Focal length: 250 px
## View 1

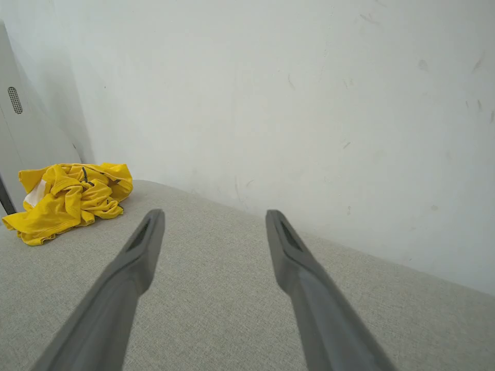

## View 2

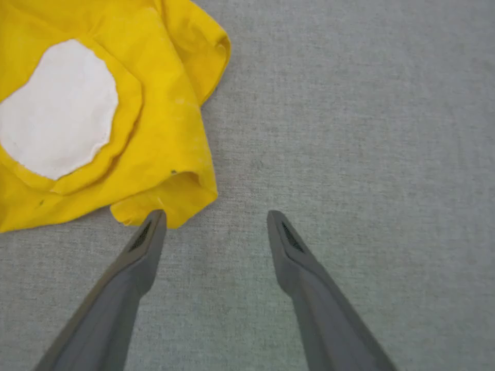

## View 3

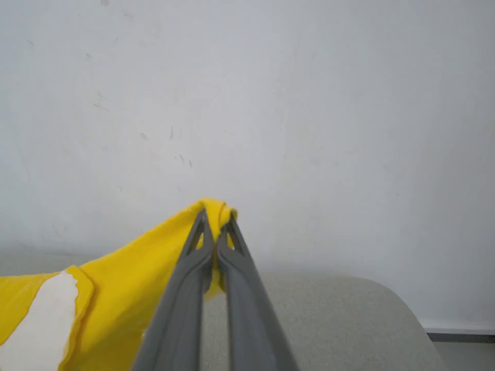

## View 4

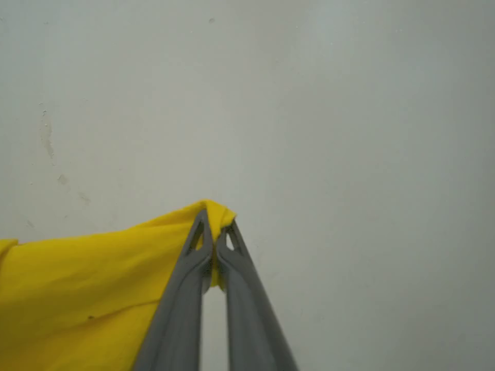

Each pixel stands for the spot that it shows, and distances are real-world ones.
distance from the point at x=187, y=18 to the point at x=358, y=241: 43.8 centimetres
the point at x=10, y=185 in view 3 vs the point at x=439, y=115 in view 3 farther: the point at x=10, y=185 in view 3
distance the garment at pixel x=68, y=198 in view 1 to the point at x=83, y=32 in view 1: 70.0 centimetres
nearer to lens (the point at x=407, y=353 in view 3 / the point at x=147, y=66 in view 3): the point at x=407, y=353 in view 3
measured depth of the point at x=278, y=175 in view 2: 13.5 centimetres
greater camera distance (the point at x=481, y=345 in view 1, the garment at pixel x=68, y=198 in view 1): the garment at pixel x=68, y=198 in view 1
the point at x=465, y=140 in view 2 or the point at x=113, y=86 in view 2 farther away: the point at x=465, y=140 in view 2
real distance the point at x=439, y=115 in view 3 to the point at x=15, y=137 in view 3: 90.1 centimetres
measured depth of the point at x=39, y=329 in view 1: 22.8 centimetres
